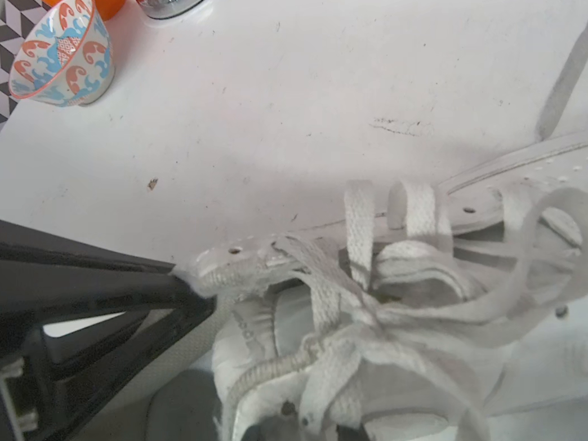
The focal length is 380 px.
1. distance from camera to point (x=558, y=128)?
19.7 cm.
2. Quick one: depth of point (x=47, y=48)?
39.2 cm.
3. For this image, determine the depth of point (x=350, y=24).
28.2 cm.
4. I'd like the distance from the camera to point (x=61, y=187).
34.8 cm.
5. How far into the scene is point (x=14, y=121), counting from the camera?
44.1 cm.
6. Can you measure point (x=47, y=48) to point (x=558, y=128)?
46.1 cm.
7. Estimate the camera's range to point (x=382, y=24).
27.0 cm.
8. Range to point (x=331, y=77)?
26.9 cm.
